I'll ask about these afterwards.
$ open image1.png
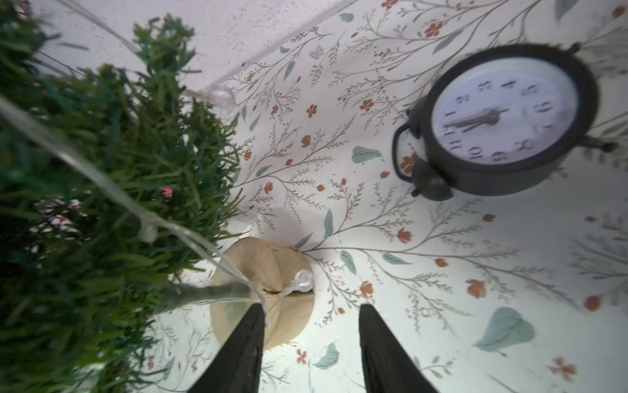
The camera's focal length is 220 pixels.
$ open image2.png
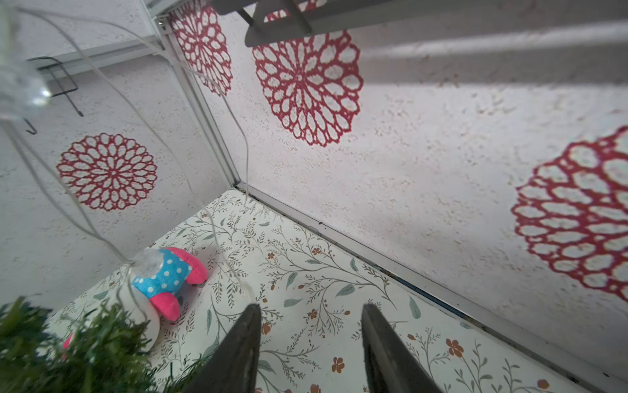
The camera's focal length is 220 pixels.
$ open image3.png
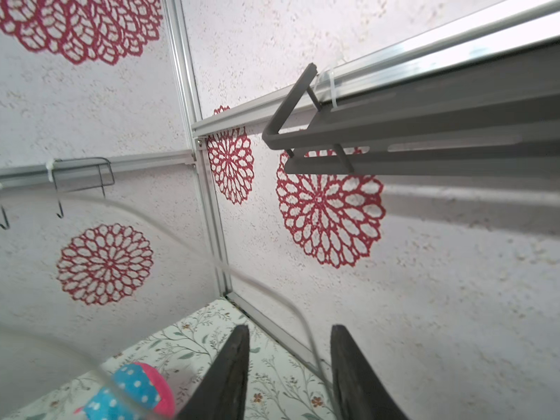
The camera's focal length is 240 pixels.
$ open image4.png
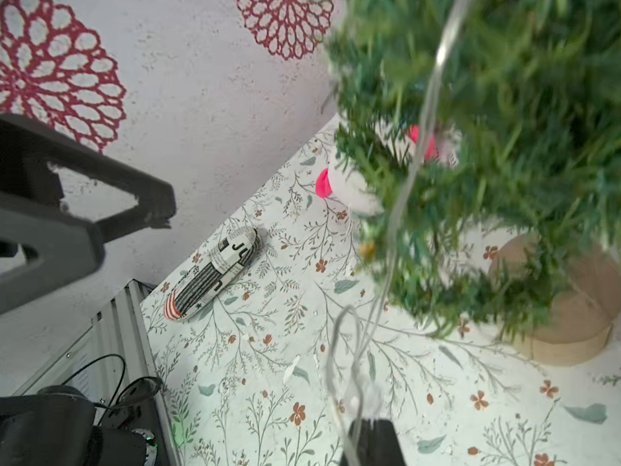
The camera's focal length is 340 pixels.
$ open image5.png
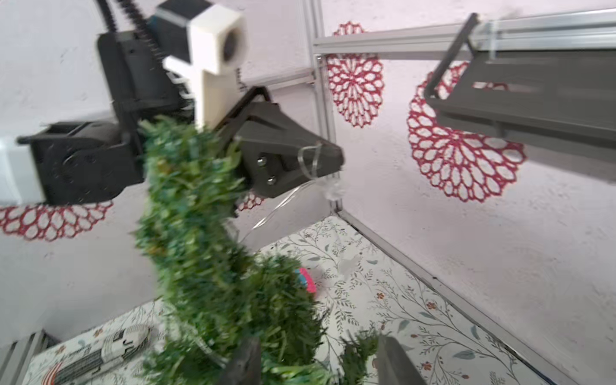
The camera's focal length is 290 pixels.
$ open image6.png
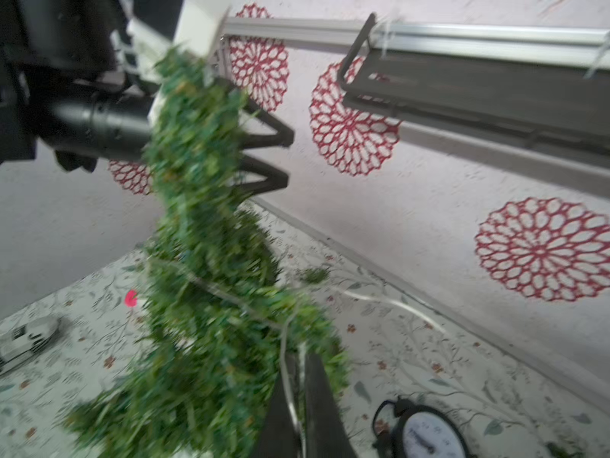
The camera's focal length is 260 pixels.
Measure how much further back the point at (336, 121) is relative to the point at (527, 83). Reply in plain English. The difference in camera distance, the point at (336, 121) minus the point at (527, 83), is 241 mm.
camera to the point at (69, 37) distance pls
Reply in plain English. From the viewpoint of this photo, the point at (69, 37) is 173 mm away.
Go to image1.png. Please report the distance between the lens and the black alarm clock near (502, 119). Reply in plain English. The scene depth at the black alarm clock near (502, 119) is 144 mm.
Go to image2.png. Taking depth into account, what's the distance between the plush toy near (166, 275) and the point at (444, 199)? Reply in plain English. A straight line from the plush toy near (166, 275) to the point at (444, 199) would be 452 mm long.
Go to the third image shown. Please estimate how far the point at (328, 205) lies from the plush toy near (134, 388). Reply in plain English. The actual distance between the point at (328, 205) and the plush toy near (134, 388) is close to 375 mm.
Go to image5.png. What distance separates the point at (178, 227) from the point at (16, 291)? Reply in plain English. The distance of the point at (178, 227) from the point at (16, 291) is about 732 mm.
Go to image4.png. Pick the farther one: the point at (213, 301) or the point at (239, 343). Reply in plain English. Out of the point at (213, 301) and the point at (239, 343), the one further from the camera is the point at (213, 301).
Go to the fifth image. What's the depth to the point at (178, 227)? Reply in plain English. The point at (178, 227) lies at roughly 124 mm from the camera.
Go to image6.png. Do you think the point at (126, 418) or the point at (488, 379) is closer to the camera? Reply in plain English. Of the point at (126, 418) and the point at (488, 379), the lower depth value goes to the point at (126, 418).
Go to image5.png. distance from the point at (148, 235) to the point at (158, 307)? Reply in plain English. distance from the point at (148, 235) to the point at (158, 307) is roughly 613 mm
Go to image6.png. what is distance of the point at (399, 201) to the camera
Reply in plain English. The image puts the point at (399, 201) at a depth of 520 mm.
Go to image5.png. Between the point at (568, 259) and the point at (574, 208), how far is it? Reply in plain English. Going straight from the point at (574, 208) to the point at (568, 259) covers 70 mm.
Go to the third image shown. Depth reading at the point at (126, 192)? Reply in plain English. The camera sees the point at (126, 192) at a depth of 545 mm.
